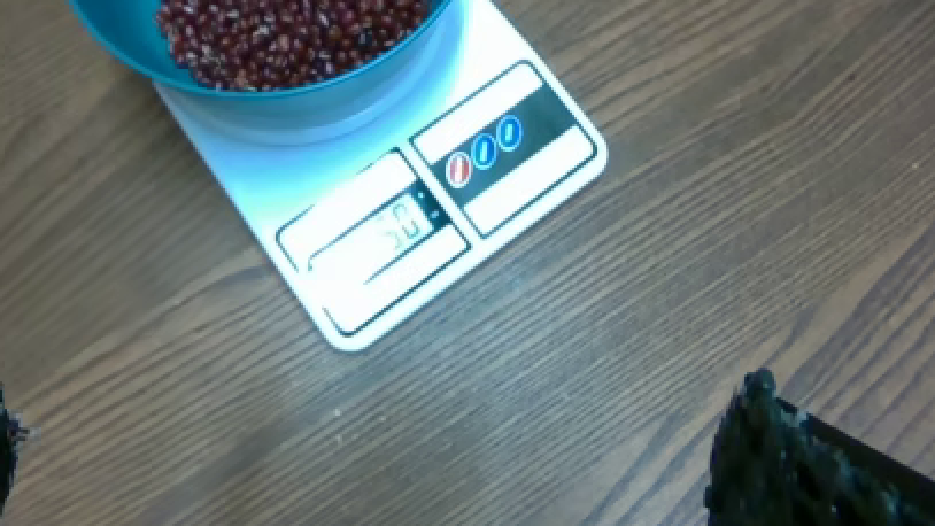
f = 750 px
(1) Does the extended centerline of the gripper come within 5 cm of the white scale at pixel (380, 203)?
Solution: no
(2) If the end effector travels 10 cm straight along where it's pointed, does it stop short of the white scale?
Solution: yes
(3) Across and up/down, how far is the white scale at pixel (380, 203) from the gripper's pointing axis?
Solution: 0.3 cm to the right; 8.9 cm down
